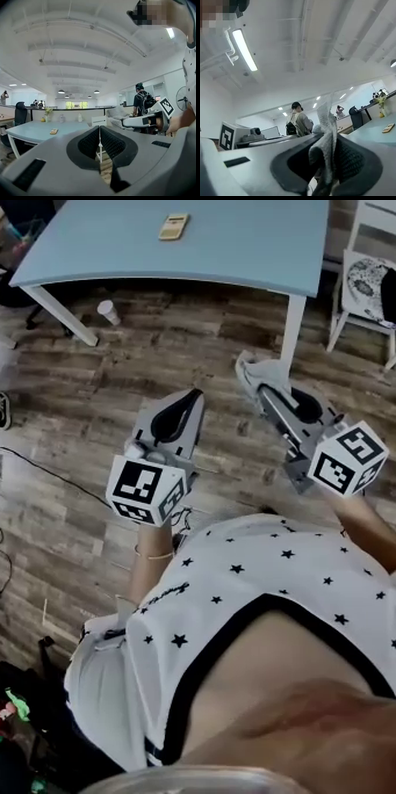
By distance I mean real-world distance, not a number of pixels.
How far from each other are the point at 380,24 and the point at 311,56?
3430mm

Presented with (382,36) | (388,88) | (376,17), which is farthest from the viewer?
(388,88)

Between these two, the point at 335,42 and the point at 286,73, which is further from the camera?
the point at 286,73

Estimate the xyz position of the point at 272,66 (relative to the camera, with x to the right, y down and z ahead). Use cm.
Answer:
(-95.7, -110.4, 310.5)

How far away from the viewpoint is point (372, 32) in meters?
2.11

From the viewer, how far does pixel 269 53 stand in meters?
2.63

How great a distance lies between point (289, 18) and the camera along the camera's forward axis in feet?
5.59

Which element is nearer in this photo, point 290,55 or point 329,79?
point 290,55

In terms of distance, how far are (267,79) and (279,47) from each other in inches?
52.09

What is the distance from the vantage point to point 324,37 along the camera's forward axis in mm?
2405

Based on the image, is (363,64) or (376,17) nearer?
(376,17)

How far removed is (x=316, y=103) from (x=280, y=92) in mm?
3092

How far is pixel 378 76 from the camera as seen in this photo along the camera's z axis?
128.85 inches

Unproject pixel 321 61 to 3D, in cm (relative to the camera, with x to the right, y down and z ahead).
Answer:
(97.3, -163.2, 347.7)

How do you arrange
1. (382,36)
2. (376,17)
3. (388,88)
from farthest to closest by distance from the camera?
1. (388,88)
2. (382,36)
3. (376,17)

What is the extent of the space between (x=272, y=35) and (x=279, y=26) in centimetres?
32.9

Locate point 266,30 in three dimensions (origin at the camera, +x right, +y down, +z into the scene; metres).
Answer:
(-0.957, -1.704, 1.982)

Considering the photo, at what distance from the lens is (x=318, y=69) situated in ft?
11.34

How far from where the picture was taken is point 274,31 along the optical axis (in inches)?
79.85

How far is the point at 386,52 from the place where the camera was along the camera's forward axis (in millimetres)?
2745

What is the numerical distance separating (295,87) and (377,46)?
4.64 meters

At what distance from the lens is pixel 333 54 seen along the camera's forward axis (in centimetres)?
308.8

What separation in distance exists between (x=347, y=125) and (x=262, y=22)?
3.45m
